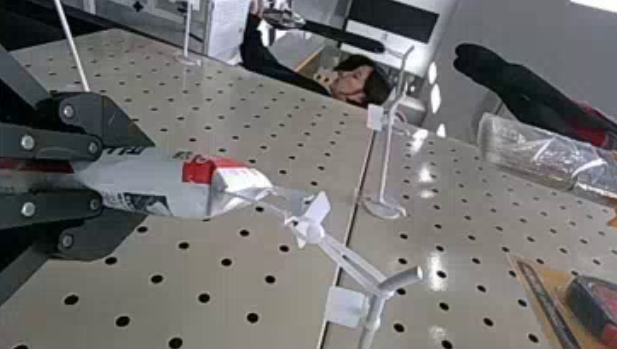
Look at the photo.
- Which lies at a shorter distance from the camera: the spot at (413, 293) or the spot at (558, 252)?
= spot at (413, 293)
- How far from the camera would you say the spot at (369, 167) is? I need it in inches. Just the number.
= 14.5
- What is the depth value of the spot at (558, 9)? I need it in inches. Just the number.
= 87.1
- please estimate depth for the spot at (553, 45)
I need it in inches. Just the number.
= 88.7
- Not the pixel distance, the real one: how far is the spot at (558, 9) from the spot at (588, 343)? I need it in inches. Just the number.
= 106.9
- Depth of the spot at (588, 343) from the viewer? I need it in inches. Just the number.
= 5.2
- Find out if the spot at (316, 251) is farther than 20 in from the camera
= No.
